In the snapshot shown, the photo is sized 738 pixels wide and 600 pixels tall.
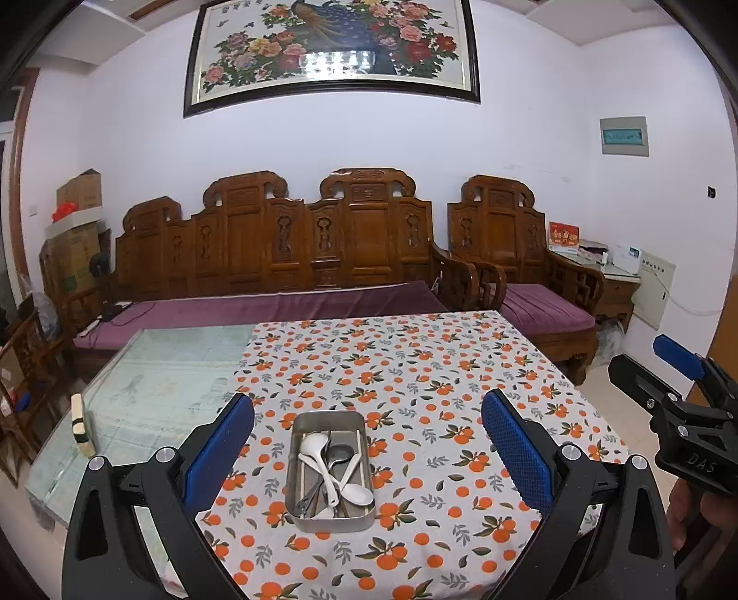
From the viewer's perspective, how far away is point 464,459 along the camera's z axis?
1.396ft

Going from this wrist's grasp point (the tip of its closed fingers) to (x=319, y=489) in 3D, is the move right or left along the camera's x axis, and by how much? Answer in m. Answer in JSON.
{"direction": "left", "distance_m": 0.077}

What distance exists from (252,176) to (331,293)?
81.4 centimetres

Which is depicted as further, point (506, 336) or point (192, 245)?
point (192, 245)

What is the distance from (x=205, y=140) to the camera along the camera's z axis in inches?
49.08

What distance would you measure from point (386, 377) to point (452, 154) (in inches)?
55.00

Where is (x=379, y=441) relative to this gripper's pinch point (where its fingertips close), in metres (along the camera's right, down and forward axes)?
(0.020, 0.195, 0.344)

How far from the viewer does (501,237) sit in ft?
5.08

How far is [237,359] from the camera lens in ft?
2.35

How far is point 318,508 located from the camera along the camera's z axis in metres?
0.34

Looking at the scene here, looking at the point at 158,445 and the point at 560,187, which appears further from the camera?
the point at 560,187

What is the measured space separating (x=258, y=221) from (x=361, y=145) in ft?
2.32

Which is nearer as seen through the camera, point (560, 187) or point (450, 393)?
point (450, 393)

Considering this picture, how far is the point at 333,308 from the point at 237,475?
925mm

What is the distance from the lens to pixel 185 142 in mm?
1229

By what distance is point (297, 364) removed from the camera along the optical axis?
27.28 inches

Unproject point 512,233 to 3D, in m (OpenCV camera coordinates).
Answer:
(0.893, -0.500, 1.548)

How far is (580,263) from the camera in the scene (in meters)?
1.31

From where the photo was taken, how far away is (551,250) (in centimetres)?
153.1

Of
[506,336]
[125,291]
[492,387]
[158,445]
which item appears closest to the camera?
[158,445]

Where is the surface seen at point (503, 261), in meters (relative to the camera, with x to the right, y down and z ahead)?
(0.825, -0.319, 1.578)

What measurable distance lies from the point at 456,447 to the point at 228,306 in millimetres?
1267

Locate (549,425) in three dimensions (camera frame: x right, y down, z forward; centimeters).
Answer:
(37.3, 23.0, 46.7)

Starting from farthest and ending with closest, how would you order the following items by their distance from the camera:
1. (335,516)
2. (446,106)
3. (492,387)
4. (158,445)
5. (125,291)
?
(125,291), (446,106), (492,387), (158,445), (335,516)

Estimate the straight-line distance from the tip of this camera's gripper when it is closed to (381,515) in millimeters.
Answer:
333

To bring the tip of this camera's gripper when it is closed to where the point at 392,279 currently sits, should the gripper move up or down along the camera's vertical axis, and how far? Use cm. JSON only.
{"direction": "up", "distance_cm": 22.6}

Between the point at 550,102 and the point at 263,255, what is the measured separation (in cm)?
219.5
